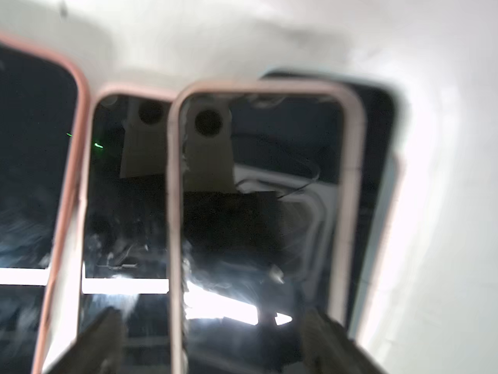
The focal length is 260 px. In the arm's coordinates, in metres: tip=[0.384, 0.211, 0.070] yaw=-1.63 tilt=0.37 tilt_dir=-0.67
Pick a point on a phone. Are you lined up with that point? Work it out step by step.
Phone: at (227, 315)
Spot straight below the gripper: (214, 283)
Gap right in the image: about 0.006 m
Gap up in the image: about -0.015 m
Image right, in the arm's axes = (cos(yaw), sin(yaw)) = (cos(-1.63), sin(-1.63)) = (-0.059, -0.998)
Image up, in the arm's axes = (-sin(yaw), cos(yaw)) = (0.998, -0.059)
Move = gap right * image right + gap up * image up = 0.006 * (-0.059, -0.998) + (-0.015) * (0.998, -0.059) = (-0.015, -0.005) m
Goal = tip + move = (0.384, 0.211) + (-0.015, -0.005) = (0.369, 0.206) m
Distance to move = sqrt((-0.015)^2 + (-0.005)^2) = 0.016 m
Lined up (within 0.02 m)? 0.016 < 0.02, so yes
